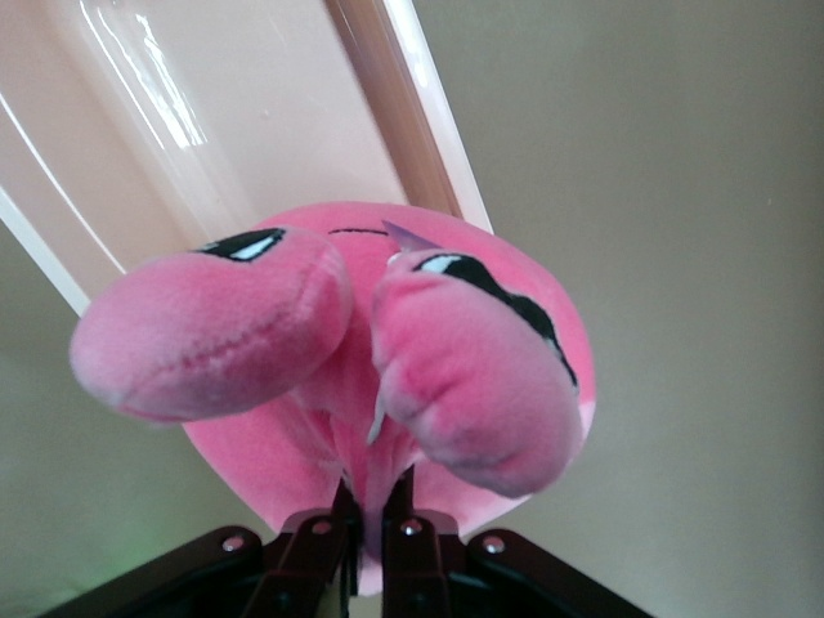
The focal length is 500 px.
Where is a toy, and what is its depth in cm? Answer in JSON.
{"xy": [355, 341], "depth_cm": 13.0}
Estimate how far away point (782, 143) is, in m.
0.412
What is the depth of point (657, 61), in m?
0.378
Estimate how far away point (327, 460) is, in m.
0.141
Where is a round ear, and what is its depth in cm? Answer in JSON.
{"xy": [210, 331], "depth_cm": 9.8}
